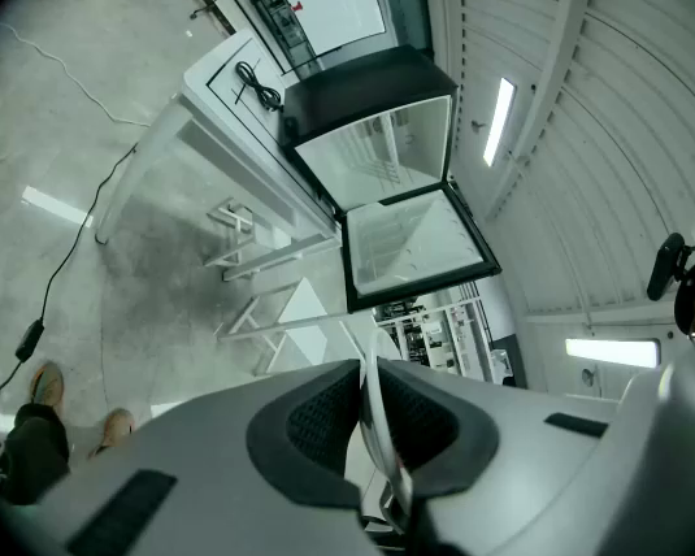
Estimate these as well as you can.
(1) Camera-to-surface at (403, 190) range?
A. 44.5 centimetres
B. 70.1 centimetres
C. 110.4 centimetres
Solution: B.
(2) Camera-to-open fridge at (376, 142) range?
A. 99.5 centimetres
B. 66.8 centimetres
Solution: B.
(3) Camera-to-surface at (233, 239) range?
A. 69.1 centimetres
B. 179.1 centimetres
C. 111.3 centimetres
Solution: C.
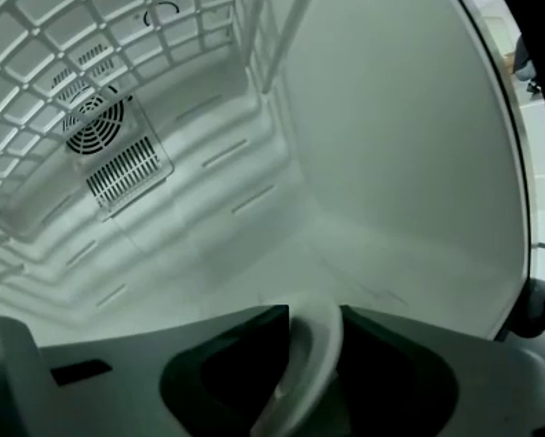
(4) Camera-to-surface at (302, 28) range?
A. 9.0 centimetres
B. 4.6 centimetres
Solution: A.
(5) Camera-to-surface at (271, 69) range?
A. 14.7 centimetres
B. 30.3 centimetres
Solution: A.
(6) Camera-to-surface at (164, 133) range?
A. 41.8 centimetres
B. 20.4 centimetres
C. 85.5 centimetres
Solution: B.
